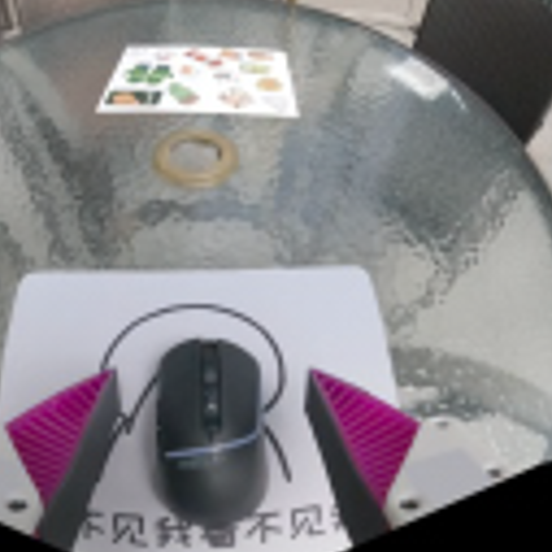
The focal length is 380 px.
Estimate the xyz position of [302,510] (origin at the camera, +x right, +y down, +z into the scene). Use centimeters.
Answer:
(2.3, 14.3, 19.8)

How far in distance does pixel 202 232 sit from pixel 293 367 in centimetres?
12.3

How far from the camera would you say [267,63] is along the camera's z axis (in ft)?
1.397

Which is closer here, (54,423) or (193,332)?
(54,423)

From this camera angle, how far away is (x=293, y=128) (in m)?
0.364

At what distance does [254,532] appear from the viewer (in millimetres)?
187

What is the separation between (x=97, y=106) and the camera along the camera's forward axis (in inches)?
13.72

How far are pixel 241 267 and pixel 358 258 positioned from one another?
93 millimetres

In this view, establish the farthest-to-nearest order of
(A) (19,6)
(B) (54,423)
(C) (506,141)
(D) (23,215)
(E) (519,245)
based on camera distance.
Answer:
1. (A) (19,6)
2. (C) (506,141)
3. (E) (519,245)
4. (D) (23,215)
5. (B) (54,423)

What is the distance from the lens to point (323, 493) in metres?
0.205

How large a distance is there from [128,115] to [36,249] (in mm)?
178

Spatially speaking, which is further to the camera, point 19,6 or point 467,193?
point 19,6

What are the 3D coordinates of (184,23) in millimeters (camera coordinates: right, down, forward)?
(-124, -378, 470)

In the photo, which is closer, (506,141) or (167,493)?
(167,493)

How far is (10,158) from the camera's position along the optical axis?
0.298 metres

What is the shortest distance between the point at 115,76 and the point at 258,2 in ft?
1.097

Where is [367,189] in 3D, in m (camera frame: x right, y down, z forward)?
(0.086, -0.077, 0.336)

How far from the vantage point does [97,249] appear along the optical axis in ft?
0.868

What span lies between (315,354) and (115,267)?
155 millimetres

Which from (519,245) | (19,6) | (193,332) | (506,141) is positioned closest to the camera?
(193,332)

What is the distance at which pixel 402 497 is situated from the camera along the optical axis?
0.076 m

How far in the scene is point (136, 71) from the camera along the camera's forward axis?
38.9 cm

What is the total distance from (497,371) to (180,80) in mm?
438
